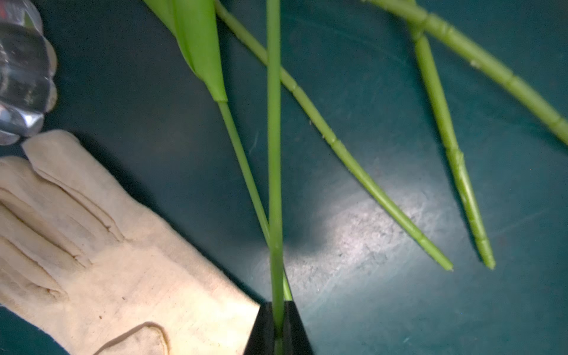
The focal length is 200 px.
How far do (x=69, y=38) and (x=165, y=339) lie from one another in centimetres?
19.2

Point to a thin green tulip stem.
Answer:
(274, 153)

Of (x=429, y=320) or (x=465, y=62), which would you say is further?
(x=429, y=320)

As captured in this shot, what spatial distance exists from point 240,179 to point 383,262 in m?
0.10

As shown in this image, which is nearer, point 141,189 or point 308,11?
point 308,11

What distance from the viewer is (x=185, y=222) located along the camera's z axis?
0.13m

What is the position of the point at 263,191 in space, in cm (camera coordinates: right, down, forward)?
(-1.1, 0.1, 12.5)

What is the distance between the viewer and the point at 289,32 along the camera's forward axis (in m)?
0.11

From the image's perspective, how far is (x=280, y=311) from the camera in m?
0.08

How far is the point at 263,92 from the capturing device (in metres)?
0.11

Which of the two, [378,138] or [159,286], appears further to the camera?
[159,286]

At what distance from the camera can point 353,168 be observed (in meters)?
0.12

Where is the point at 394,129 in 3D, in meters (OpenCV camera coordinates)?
(0.064, -0.031, 0.112)

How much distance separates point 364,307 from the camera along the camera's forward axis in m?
0.14

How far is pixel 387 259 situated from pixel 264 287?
0.08 metres

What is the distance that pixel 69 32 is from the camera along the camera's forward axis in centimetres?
11.5

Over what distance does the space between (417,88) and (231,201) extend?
0.12 meters

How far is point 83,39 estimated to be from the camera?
115 mm
